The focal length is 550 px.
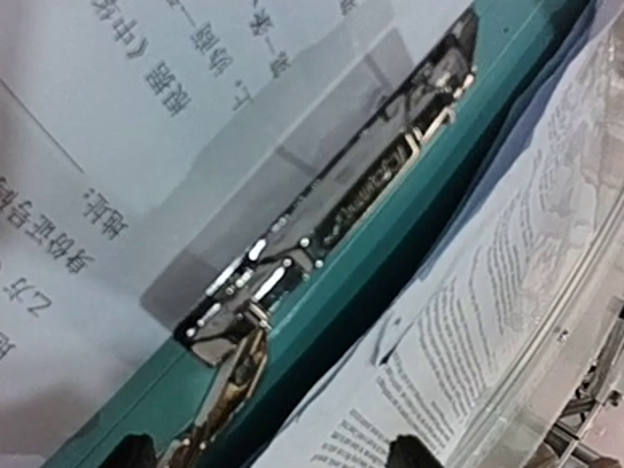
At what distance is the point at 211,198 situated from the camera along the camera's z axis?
8.7cm

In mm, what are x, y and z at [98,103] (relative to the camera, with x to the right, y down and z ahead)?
(-28, -17, 66)

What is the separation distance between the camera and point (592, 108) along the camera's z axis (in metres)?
0.222

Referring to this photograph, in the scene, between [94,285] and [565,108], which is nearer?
[94,285]

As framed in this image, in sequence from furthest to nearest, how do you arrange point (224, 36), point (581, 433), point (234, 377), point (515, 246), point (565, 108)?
point (581, 433), point (515, 246), point (565, 108), point (234, 377), point (224, 36)

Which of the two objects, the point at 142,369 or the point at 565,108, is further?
the point at 565,108

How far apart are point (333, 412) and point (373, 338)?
0.024 meters

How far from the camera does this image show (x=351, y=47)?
3.70 inches

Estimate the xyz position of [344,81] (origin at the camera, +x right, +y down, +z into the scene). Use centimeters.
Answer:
(0.6, -2.8, 9.7)

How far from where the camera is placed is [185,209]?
0.084m

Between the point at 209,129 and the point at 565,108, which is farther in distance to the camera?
the point at 565,108

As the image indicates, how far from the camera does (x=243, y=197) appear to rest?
0.092 m

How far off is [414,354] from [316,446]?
0.051 meters

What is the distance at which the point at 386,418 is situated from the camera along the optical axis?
19.2cm

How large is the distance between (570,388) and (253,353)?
702 mm

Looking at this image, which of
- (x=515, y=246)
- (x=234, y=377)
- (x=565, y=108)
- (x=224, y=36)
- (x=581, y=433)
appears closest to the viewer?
(x=224, y=36)

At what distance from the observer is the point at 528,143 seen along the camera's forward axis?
0.151m

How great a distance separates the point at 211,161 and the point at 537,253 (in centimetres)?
20.4

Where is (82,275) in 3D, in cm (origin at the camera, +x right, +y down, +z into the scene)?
(-3.4, 0.7, 7.6)

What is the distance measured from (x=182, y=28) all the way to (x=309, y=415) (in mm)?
101

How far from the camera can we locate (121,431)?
102 mm

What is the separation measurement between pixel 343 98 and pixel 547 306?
0.874 ft

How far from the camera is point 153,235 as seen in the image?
8.2 centimetres
